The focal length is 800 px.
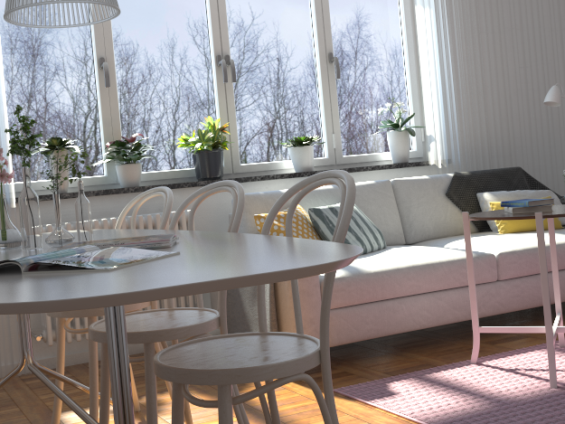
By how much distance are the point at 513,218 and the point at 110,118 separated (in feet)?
7.96

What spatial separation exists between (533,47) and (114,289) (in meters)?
5.23

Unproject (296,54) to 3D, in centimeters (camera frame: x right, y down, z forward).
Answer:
(9, -104, 529)

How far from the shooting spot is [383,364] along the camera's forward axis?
12.5 feet

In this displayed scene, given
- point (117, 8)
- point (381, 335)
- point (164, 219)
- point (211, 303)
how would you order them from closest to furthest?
point (117, 8) < point (164, 219) < point (381, 335) < point (211, 303)

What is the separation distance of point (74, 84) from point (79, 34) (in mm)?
297

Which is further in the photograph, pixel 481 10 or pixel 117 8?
pixel 481 10

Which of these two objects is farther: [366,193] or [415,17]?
[415,17]

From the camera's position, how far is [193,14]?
494 cm

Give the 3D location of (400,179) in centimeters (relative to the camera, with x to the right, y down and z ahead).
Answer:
(71, -20, 498)

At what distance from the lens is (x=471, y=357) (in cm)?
367

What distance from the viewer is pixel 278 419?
6.99ft

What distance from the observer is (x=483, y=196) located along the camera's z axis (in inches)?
200

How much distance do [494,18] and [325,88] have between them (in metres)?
1.33

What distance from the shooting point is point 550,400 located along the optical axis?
3042mm

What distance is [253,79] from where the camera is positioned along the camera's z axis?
514cm

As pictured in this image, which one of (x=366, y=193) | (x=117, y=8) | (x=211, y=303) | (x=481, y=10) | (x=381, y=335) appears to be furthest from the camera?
(x=481, y=10)

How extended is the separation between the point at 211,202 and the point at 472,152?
1.94 meters

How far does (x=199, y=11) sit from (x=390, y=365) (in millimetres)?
2502

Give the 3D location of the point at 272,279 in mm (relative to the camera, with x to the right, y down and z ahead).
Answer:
(-16, 103, 1232)

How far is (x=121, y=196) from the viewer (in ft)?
14.6

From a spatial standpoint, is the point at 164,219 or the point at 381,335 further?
the point at 381,335

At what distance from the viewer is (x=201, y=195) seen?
2.68 m
